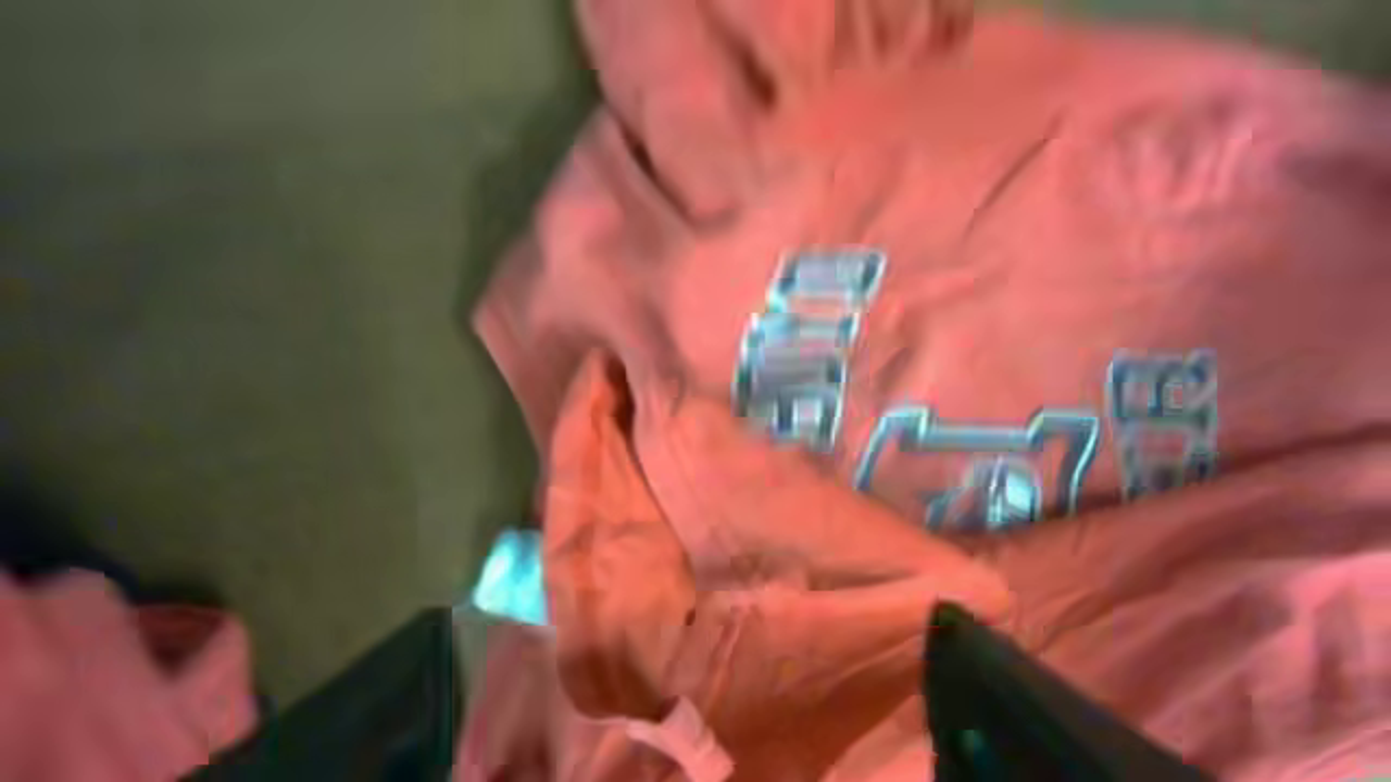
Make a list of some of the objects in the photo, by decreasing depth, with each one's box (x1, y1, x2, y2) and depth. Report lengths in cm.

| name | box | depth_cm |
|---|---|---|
| red cloth | [461, 0, 1391, 782] | 31.1 |
| red cloth | [0, 571, 256, 782] | 18.7 |

